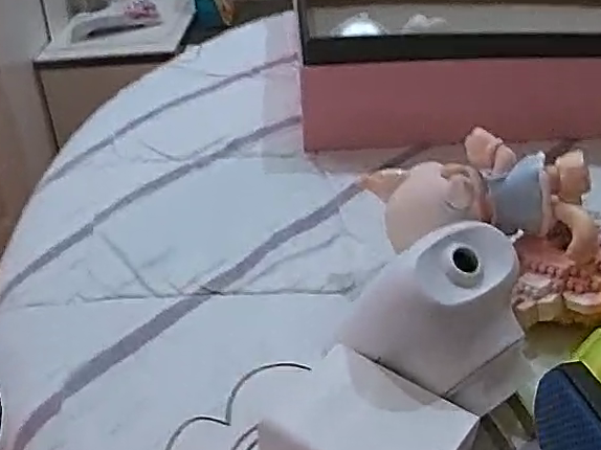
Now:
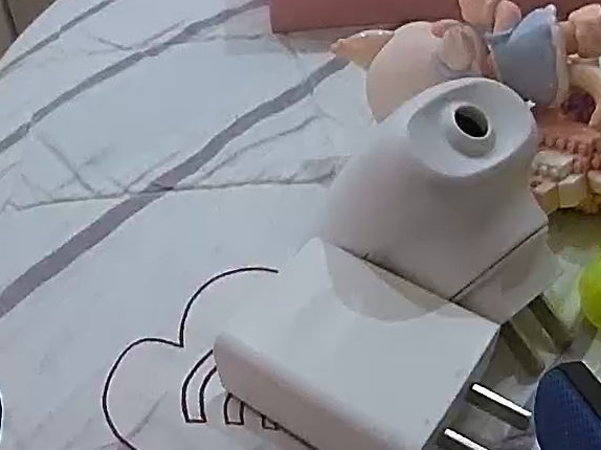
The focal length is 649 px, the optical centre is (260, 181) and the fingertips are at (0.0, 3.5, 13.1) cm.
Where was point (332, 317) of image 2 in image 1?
[350, 406]
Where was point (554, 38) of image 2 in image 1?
[541, 181]
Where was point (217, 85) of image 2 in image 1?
[257, 201]
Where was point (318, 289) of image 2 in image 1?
[340, 384]
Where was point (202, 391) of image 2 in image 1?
out of view
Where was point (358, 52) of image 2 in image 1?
[379, 186]
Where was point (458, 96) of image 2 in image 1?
[456, 239]
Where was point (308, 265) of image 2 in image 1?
[332, 365]
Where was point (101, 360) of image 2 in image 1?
[162, 432]
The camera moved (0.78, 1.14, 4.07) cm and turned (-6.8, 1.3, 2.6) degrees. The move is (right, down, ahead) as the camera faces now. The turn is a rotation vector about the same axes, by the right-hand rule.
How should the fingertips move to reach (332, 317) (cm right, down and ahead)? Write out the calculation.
Same point in image 1: (350, 406)
Lens distortion: small
Without the rotation = (350, 406) rotated by (6.8, -1.3, -2.6) degrees = (340, 318)
Disparity in x = 340 - 332 = 8 px, too small to triangulate
Depth by eye ≈ 13.0 cm
Right of the camera = (x - centre x) * depth / focal length = (332 - 260) * 13.0 / 649 = 1.4 cm
Down from the camera = (y - centre y) * depth / focal length = (317 - 181) * 13.0 / 649 = 2.7 cm
Offset = (right, down, depth) - fingertips = (1.4, 2.7, 13.0) - (0.0, 3.5, 13.1) = (1.4, -0.8, -0.1) cm
Between the fingers? yes
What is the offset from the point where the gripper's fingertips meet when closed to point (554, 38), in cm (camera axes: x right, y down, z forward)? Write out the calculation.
Same point in image 1: (541, 181)
Lens distortion: too large to triangulate
Depth by eye ≈ 16.2 cm
Right of the camera ≈ 8.1 cm
Down from the camera ≈ -3.9 cm
Offset = (right, down, depth) - fingertips = (8.1, -3.9, 16.2) - (0.0, 3.5, 13.1) = (8.1, -7.4, 3.1) cm
Between the fingers? no
